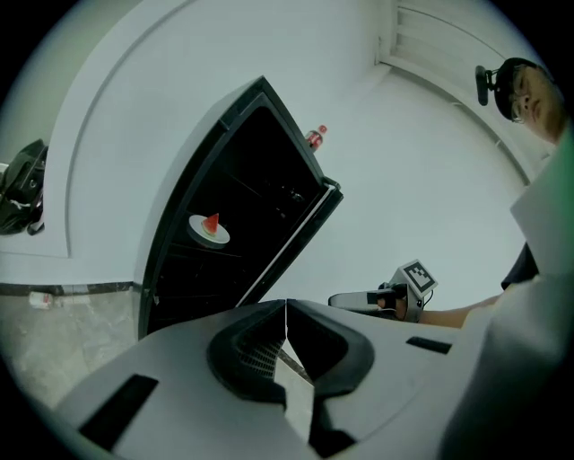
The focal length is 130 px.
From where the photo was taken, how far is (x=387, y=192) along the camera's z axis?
69.9 centimetres

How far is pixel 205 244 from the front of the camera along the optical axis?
0.397 m

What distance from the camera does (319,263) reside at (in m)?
0.807

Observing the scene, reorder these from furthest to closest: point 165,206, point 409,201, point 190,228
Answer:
point 409,201
point 190,228
point 165,206

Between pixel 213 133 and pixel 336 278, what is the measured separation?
85.5 cm

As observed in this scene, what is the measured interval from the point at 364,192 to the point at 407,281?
0.702 meters

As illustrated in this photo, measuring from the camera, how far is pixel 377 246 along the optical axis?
0.704 m

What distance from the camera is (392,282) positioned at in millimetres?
220

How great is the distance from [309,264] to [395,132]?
3.533 ft

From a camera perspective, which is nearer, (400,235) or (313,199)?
(313,199)

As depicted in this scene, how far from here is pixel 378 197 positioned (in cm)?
71.4

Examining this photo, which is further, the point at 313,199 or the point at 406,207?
the point at 406,207

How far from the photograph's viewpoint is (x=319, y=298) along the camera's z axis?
0.788 meters

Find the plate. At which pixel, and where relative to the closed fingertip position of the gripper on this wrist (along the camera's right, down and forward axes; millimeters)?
[199, 225], offset (-305, -70, 301)

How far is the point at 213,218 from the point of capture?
42.8cm

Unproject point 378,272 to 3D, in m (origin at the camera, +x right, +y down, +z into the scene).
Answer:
(0.539, 0.252, 0.689)

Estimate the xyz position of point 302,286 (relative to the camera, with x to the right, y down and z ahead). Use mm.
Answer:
(99, 363, 831)

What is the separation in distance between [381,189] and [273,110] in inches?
30.89
